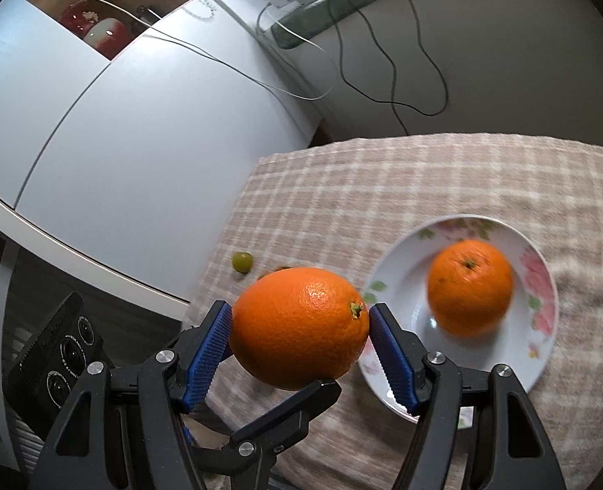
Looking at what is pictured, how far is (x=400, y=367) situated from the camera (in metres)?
0.072

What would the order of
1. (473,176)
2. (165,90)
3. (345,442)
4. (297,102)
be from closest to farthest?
1. (345,442)
2. (473,176)
3. (165,90)
4. (297,102)

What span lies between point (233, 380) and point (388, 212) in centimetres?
29.8

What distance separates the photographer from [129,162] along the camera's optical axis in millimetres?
354

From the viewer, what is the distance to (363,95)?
544 millimetres

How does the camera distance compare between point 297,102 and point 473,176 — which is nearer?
point 473,176

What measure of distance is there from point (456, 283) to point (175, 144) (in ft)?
1.602

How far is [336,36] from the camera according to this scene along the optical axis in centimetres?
40.8

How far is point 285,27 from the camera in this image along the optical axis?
42.8 cm

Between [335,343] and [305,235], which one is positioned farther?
[305,235]

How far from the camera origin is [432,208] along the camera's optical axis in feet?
0.829

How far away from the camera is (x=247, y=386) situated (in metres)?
0.288

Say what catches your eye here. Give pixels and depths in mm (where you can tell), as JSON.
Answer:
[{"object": "white cabinet", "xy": [130, 146], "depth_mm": 349}, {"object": "white floral plate", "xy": [543, 311]}]

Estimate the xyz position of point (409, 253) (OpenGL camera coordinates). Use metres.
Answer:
(0.101, -0.008, -0.222)

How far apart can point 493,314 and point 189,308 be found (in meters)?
0.473

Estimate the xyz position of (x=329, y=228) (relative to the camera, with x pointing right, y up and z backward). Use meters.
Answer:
(0.037, 0.022, -0.331)

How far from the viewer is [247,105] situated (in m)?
0.521

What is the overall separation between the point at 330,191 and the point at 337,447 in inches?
12.82
